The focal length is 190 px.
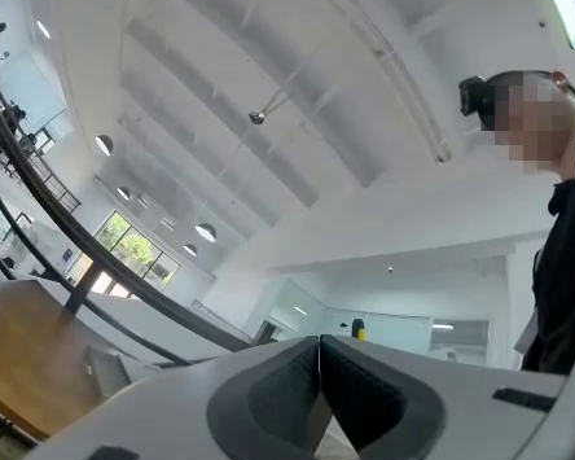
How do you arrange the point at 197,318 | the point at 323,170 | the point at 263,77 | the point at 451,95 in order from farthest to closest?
1. the point at 323,170
2. the point at 263,77
3. the point at 451,95
4. the point at 197,318

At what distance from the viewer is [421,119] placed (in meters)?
1.710

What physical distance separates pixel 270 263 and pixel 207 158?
3.086 m

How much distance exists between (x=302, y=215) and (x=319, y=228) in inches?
43.37

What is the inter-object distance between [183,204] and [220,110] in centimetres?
449.4

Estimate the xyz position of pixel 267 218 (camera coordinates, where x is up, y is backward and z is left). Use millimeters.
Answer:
(320, -5341, 549)

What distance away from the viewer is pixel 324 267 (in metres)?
2.636

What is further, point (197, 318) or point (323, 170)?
point (323, 170)

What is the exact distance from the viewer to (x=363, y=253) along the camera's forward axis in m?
1.988

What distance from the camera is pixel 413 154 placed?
2.296m

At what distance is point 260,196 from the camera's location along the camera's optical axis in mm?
4996

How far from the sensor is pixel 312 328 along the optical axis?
431.1cm

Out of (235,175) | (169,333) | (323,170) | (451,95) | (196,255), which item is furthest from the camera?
(196,255)

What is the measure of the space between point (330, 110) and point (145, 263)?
777.5cm

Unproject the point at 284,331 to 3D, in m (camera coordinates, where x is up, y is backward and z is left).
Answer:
(-2.226, -3.986, 0.119)

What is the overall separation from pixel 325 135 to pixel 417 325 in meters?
3.474

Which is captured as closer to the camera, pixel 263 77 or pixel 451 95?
pixel 451 95

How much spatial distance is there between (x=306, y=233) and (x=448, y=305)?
9.227ft

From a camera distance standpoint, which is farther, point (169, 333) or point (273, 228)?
point (273, 228)

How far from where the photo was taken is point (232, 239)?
717.9cm

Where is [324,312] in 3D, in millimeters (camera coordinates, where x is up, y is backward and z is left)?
(-2107, -4589, -899)

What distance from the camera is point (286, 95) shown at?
2466 mm

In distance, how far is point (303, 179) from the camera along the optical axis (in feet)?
12.908
